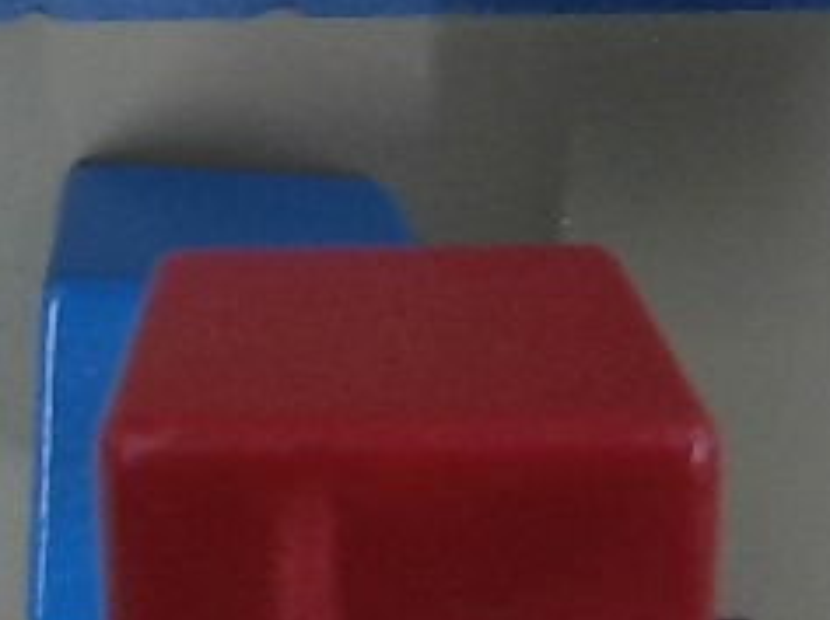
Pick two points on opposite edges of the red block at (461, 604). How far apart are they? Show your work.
True span ≈ 4.8 cm
Endpoints: (110, 604), (712, 604)
Apparent span = 712 - 110 = 602 px
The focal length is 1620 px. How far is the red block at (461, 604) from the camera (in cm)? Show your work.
Distance = focal length × true span / apparent span = 1620 × 4.8 / 602 = 12.9 cm
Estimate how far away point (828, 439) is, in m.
0.262
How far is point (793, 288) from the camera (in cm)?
25.4
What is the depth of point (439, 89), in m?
0.241
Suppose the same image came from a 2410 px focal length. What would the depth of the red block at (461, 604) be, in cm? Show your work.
Distance = focal length × true span / apparent span = 2410 × 4.8 / 602 = 19.2 cm
